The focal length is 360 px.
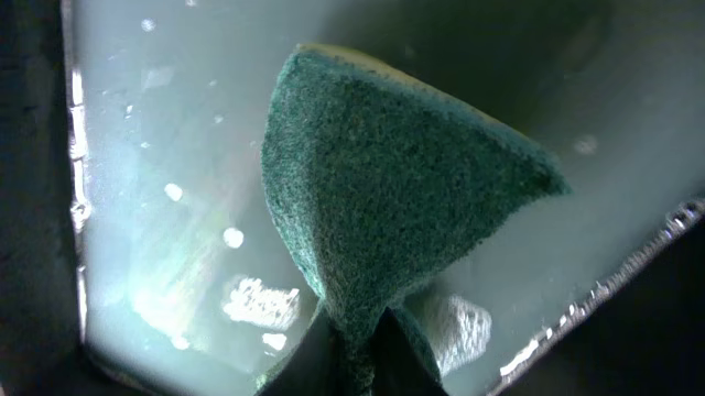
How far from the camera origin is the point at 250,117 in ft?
0.34

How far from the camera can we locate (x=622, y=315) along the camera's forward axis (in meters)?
0.10

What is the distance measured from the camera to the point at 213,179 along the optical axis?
11.6 centimetres

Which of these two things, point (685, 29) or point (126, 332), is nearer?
point (685, 29)

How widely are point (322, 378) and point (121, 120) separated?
10.3 cm

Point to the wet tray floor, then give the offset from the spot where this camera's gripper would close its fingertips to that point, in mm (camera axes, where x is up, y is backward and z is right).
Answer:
[166, 221], offset (25, -35, -68)

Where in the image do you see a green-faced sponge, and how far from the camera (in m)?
(386, 187), 0.073 m

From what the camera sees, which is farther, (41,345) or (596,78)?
(41,345)

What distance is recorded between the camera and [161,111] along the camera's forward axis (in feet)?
0.35

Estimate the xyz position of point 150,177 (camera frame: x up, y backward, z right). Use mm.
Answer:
(7, -122, -70)

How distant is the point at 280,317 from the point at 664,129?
132mm

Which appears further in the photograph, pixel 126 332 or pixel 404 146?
pixel 126 332

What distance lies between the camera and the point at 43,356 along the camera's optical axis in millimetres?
163

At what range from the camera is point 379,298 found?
0.262 feet

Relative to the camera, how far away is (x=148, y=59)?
0.10 m

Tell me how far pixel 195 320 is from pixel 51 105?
9.7 centimetres

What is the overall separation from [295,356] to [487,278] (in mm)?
68

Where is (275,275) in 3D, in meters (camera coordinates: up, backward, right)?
(-0.028, -0.130, -0.029)

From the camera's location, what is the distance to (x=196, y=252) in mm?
134
